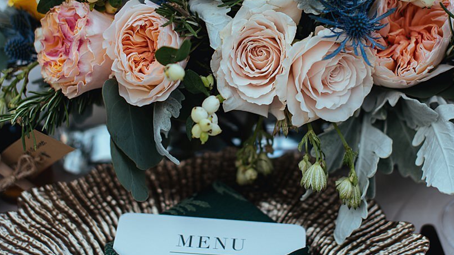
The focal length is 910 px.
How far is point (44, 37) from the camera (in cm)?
61.5
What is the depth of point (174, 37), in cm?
59.0
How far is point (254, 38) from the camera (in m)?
0.583
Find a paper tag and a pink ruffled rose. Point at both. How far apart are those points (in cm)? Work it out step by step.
Paper tag: pixel (37, 150), depth: about 64.0 cm
Pink ruffled rose: pixel (256, 55), depth: about 58.5 cm
Gap in the image plane: about 16.9 cm
Depth gap = 64.0 - 58.5 = 5.5 cm
Distance = sqrt(gap in the image plane^2 + depth gap^2) = sqrt(16.9^2 + 5.5^2) = 17.8 cm
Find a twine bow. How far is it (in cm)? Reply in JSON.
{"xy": [13, 178], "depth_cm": 64.5}
